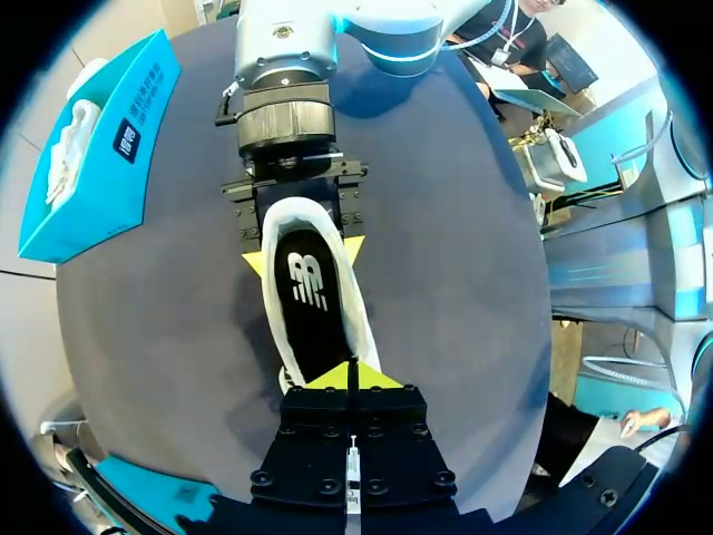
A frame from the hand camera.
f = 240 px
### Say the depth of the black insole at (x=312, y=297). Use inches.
about 8.8 inches

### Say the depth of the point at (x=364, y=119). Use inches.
about 11.5 inches

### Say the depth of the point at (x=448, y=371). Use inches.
about 11.1 inches

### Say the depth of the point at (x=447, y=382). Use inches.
about 11.0 inches

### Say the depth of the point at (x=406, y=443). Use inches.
about 2.4 inches

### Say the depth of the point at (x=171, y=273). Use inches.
about 9.1 inches

